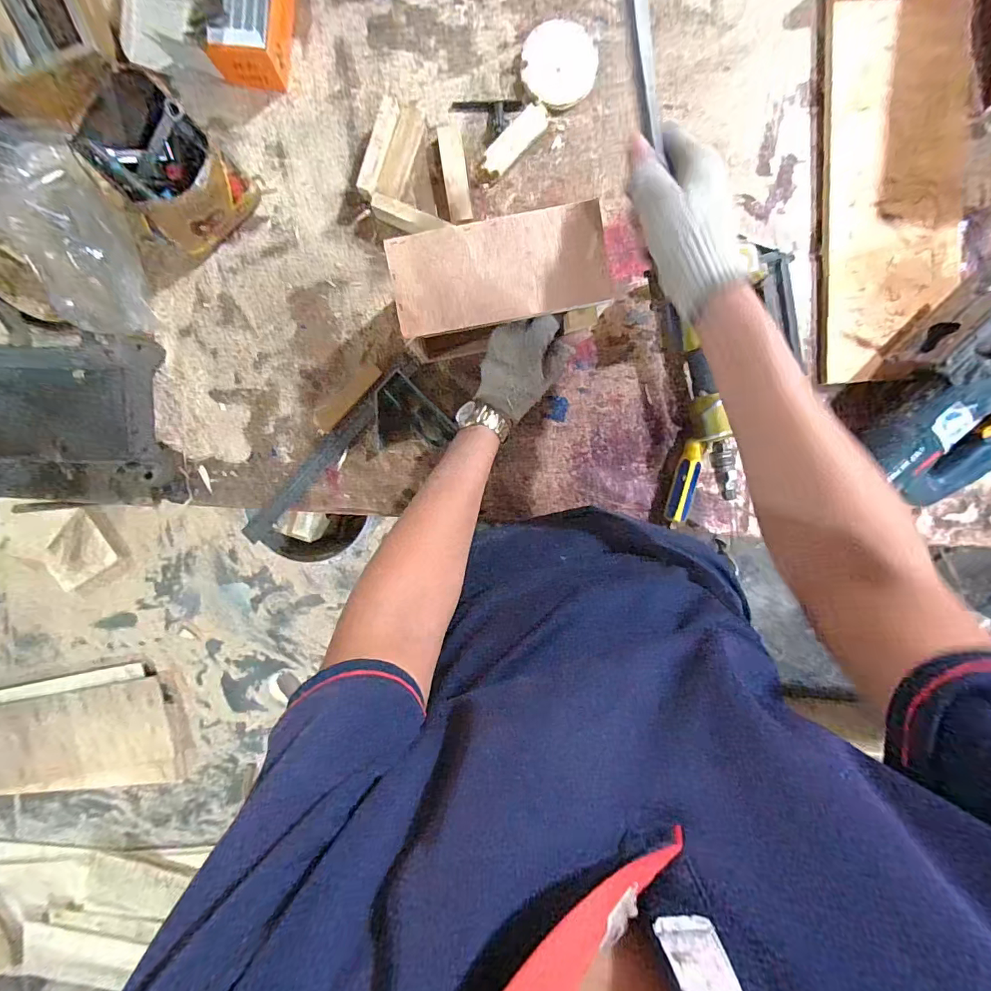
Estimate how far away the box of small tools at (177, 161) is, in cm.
47.5
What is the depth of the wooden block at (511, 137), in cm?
50.2
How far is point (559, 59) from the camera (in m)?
0.483
